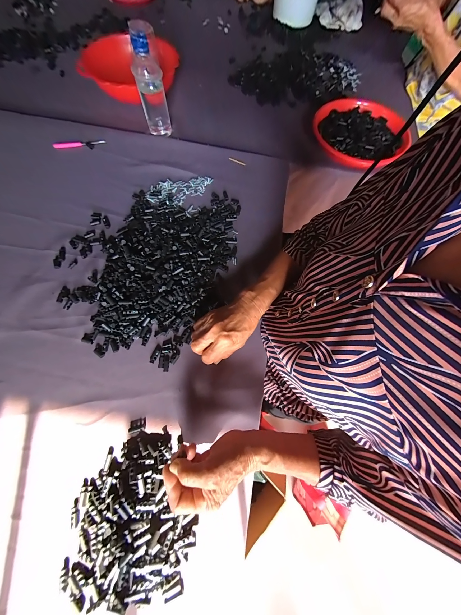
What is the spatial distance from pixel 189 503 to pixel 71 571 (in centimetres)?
19.7

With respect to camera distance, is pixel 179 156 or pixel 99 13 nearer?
pixel 179 156

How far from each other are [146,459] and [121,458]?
0.038 m

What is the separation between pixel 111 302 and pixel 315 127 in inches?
27.78

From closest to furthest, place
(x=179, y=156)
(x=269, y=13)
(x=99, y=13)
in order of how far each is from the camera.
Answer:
(x=179, y=156) → (x=99, y=13) → (x=269, y=13)

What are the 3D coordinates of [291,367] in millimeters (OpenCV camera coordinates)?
(77, 76, 267)

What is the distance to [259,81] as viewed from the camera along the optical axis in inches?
26.19

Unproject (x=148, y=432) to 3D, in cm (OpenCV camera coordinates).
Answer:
(-12.8, 19.4, 32.8)

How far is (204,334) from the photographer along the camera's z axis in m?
0.322

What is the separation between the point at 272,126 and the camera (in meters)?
0.603

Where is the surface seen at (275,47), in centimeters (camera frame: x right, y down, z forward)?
(16.3, -93.2, 75.6)

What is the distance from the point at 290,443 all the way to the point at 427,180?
33.5 centimetres

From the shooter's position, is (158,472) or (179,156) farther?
(179,156)

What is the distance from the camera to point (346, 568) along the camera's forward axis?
93.5 cm

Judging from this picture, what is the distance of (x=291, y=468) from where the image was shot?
0.871ft

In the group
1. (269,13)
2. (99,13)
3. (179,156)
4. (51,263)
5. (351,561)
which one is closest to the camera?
(51,263)

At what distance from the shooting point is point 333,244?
25.6 cm

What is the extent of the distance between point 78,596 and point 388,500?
386 millimetres

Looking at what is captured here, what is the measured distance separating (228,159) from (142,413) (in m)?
0.603

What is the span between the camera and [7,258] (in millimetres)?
413

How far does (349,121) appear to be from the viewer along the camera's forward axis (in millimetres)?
596

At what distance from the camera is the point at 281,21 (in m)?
0.786

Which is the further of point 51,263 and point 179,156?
point 179,156
